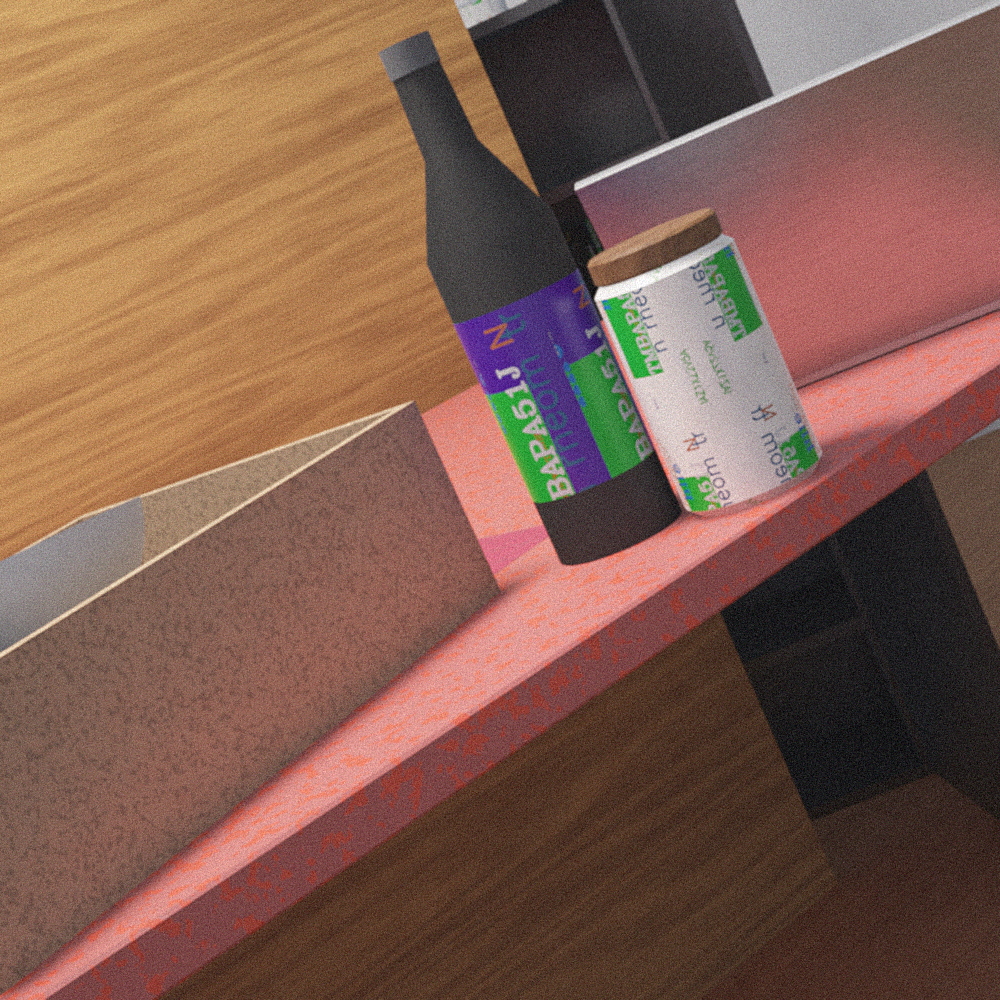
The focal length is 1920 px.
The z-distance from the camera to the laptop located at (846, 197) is 1.20m.
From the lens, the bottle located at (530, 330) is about 1.04m away.
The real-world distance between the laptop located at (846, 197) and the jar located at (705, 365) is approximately 0.25m.
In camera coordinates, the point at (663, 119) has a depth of 2.29m.
